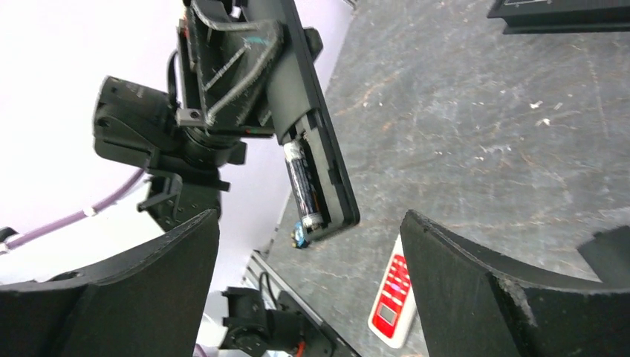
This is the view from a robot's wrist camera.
<question>Give me the range from the camera to pixel <310, 181>. Use a full sentence.</question>
<answer>In this image, the depth of pixel <310, 181> is roughly 15.2 cm.</answer>
<question>I'm trying to tell which is farther from the camera, pixel <523, 124> or pixel <475, 285>. Use a full sentence.</question>
<answer>Of pixel <523, 124> and pixel <475, 285>, the more remote from the camera is pixel <523, 124>.</answer>
<question>Report the depth value at pixel <176, 266>. Use a full sentence.</question>
<answer>From the viewpoint of this photo, pixel <176, 266> is 10.2 cm away.</answer>
<question>Which is closer to the camera if you compare pixel <284, 262> and pixel <566, 82>? Use a full sentence.</question>
<answer>The nearer to the camera, of pixel <284, 262> and pixel <566, 82>, is pixel <566, 82>.</answer>
<question>Checking: how far is pixel <176, 266> from pixel <310, 181>? Use a full sentence.</question>
<answer>Between pixel <176, 266> and pixel <310, 181>, the distance is 7.1 cm.</answer>
